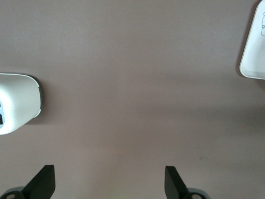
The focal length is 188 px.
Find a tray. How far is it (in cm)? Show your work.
Position in the image: (260, 50)
Opposite edges: (256, 6), (256, 78)
Size in the image = 78 - 6 = 72 px
Physical size ≈ 20.2 cm
Distance from the camera = focal length · physical size / size in the image = 188 · 20.2 / 72 = 52.7 cm
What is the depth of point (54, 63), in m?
0.555
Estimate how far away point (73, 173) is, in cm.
64.8
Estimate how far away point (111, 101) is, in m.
0.586
